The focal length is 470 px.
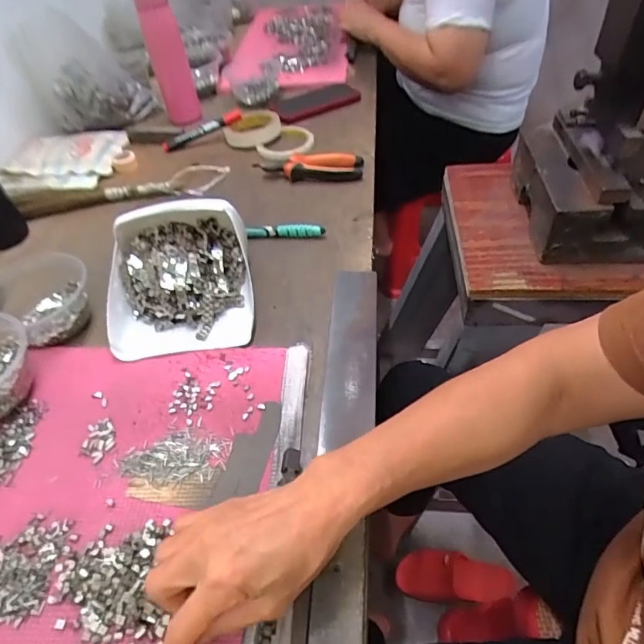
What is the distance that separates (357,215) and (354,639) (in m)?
0.483

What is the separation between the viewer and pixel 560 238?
0.569m

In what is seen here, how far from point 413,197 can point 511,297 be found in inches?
31.83

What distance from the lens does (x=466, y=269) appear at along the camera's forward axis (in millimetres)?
609

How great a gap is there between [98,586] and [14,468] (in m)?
0.150

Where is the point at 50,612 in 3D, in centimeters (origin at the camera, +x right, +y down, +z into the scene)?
(-19.0, 20.3, 33.0)

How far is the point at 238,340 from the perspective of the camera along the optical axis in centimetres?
49.8

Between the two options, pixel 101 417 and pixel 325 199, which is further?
pixel 325 199

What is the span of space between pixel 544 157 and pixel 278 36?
88.0 cm

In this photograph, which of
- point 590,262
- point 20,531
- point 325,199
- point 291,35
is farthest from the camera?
point 291,35

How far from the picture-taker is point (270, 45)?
1.292 m

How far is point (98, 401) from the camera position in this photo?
1.469ft

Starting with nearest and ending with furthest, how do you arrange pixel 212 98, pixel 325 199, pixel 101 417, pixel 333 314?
pixel 101 417
pixel 333 314
pixel 325 199
pixel 212 98

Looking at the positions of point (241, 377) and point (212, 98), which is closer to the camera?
point (241, 377)

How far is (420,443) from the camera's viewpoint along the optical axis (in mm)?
329

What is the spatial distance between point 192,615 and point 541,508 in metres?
0.385

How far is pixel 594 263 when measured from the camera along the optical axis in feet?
1.942

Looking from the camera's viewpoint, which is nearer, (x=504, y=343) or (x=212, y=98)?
(x=504, y=343)

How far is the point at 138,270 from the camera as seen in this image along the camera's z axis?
20.65 inches

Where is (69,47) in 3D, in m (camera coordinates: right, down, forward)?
(-0.438, -0.477, 0.818)

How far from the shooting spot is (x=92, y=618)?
0.322 metres

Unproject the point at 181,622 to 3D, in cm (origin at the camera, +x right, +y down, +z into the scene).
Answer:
(-8.2, 17.4, 27.4)

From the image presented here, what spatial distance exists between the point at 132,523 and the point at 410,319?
742 mm
